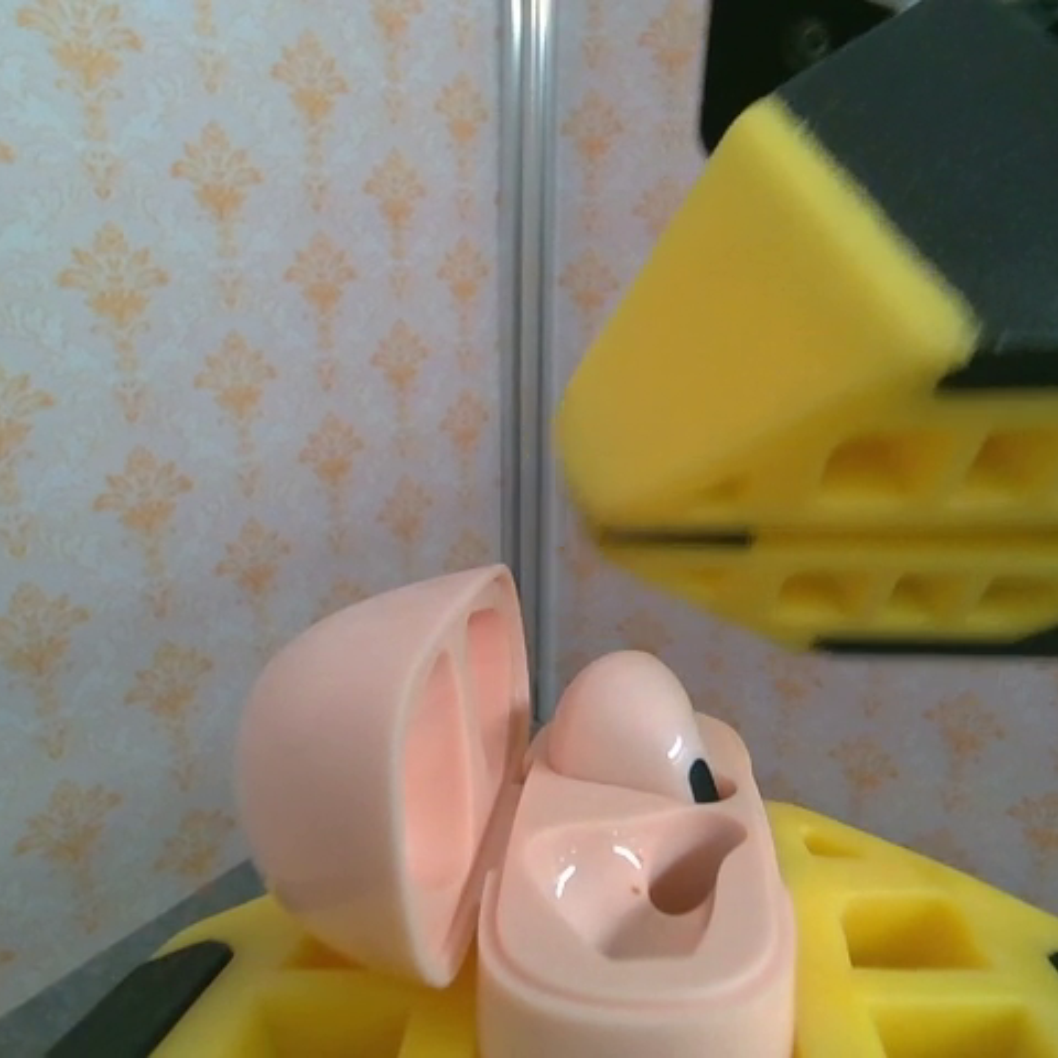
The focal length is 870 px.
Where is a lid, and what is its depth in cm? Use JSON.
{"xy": [382, 732], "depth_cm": 5.1}
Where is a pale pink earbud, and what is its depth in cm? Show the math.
Location: (622, 726)
Endpoints: (558, 704), (698, 734)
Apparent size = √((698 − 558)² + (734 − 704)²) = 143 px
Physical size ≈ 1.3 cm
Depth = focal length × physical size / apparent size = 870 × 1.3 / 143 = 7.9 cm
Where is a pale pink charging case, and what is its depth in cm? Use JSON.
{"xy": [686, 926], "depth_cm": 5.8}
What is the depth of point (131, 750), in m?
0.538
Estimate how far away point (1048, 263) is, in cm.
6.6
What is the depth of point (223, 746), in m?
0.596
